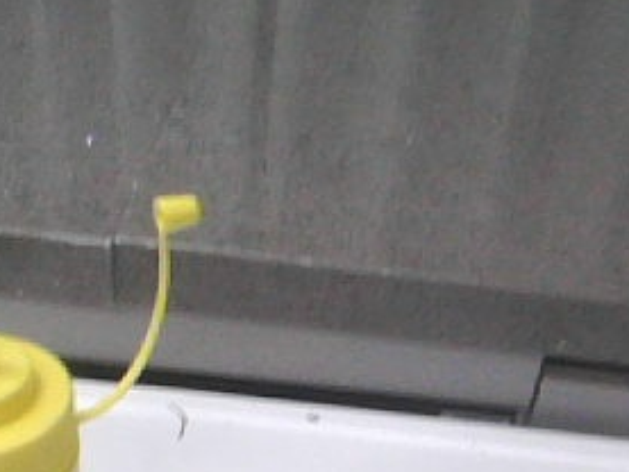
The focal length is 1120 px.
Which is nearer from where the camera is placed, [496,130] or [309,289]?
[309,289]

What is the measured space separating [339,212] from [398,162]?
0.077m

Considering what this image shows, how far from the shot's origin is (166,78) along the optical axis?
0.729 metres

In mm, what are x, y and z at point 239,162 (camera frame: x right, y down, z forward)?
(-42, -41, 636)

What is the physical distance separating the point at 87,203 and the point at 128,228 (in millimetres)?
31

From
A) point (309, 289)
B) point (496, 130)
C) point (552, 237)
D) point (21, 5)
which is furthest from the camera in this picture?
point (21, 5)

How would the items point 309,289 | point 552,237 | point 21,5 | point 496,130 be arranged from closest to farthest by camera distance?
point 309,289 → point 552,237 → point 496,130 → point 21,5

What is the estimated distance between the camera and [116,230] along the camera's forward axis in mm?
557

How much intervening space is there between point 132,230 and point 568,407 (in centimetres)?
25.1

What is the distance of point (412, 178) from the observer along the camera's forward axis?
64.4cm

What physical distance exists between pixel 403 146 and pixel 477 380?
0.523ft

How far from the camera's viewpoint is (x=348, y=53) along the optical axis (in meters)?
0.807

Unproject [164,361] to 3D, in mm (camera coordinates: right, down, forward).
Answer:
(-81, 68, 599)

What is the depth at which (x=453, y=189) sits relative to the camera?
63.8 centimetres

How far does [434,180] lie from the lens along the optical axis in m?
0.644

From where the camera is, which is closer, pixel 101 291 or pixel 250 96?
pixel 101 291

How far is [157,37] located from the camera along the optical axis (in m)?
0.792

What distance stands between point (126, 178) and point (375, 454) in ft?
0.654

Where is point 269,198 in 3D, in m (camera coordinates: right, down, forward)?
(-0.024, -0.020, 0.603)

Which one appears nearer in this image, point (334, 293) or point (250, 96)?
point (334, 293)

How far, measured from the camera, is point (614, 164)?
690 mm

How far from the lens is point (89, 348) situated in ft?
1.946

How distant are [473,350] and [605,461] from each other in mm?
93
